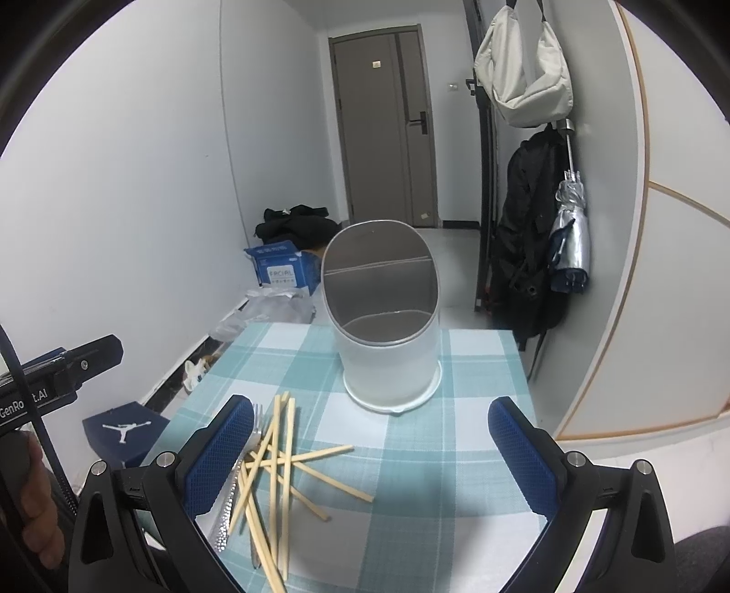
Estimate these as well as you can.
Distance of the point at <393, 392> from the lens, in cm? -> Around 27.1 cm.
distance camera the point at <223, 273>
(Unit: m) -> Estimated at 1.163 m.
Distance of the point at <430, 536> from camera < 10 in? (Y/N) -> Y
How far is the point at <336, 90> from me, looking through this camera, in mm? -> Approximately 1901 mm.
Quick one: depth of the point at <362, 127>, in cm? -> Roughly 208.6 cm.
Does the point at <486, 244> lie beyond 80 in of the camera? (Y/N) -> N
